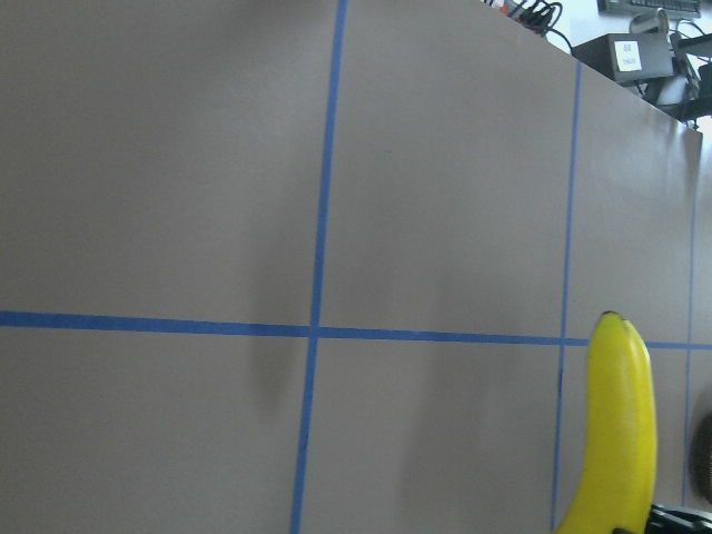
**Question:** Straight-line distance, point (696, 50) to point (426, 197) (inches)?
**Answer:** 26.3 in

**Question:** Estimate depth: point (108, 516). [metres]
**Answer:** 0.365 m

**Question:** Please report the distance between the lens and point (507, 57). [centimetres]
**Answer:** 63.6 cm

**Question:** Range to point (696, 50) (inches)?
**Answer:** 34.4 in

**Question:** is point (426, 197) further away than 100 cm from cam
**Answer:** no

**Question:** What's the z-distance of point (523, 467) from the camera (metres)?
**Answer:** 0.641 m

